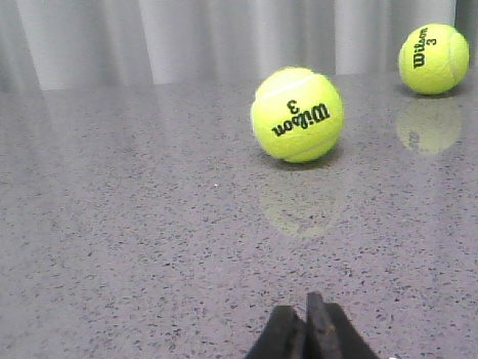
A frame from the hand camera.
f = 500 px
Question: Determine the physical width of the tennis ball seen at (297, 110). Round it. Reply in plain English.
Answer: That'd be about 7 cm.

